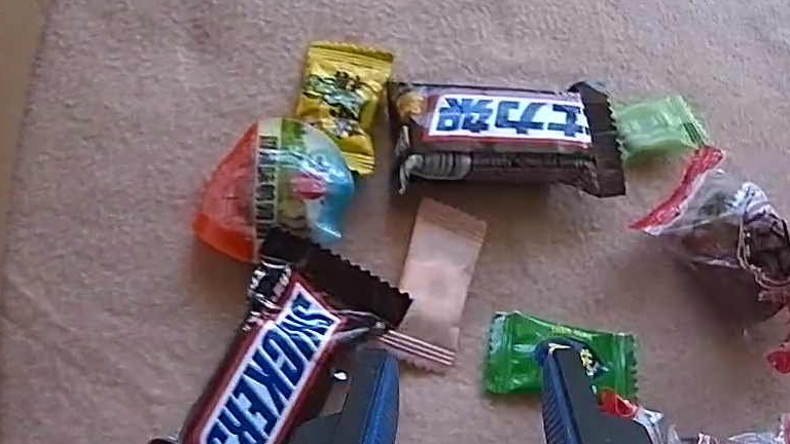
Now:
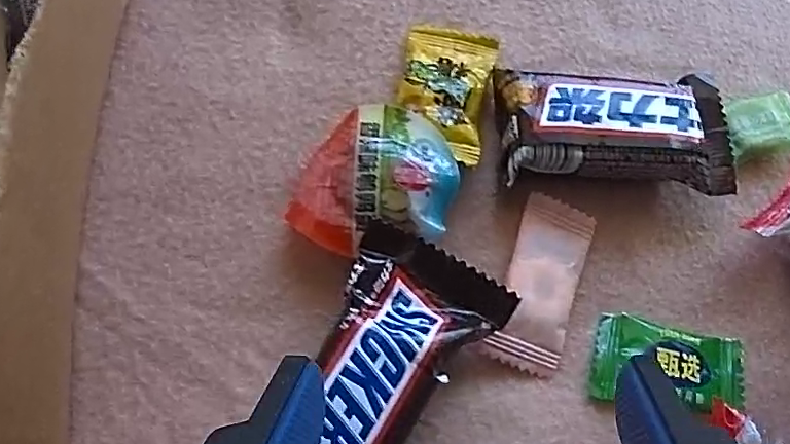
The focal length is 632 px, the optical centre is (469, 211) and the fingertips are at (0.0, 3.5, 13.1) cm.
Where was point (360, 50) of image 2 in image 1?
[262, 66]
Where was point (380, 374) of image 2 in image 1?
[281, 373]
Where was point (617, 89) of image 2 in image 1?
[506, 98]
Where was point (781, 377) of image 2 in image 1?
[675, 368]
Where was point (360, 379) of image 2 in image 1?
[263, 378]
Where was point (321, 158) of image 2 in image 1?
[225, 170]
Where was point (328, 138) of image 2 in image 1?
[232, 150]
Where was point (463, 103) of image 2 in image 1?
[358, 114]
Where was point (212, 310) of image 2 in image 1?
[126, 317]
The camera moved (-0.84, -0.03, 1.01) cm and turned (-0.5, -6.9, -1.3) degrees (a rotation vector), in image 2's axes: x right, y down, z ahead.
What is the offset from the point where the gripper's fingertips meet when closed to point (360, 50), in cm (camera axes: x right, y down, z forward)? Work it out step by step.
Match in image 1: (262, 66)
Lens distortion: too large to triangulate
Depth ~ 18.7 cm
Right of the camera ~ -3.3 cm
Down from the camera ~ -4.9 cm
Offset = (right, down, depth) - fingertips = (-3.3, -4.9, 18.7) - (0.0, 3.5, 13.1) = (-3.3, -8.4, 5.6) cm
Is that point where the fingertips would close? no
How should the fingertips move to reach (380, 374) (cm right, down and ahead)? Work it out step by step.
Match in image 1: (281, 373)
Lens distortion: too large to triangulate
Depth ~ 13.8 cm
Right of the camera ~ -2.0 cm
Down from the camera ~ 3.7 cm
Offset = (right, down, depth) - fingertips = (-2.0, 3.7, 13.8) - (0.0, 3.5, 13.1) = (-2.0, 0.2, 0.7) cm
Is that point where the fingertips would close? maybe
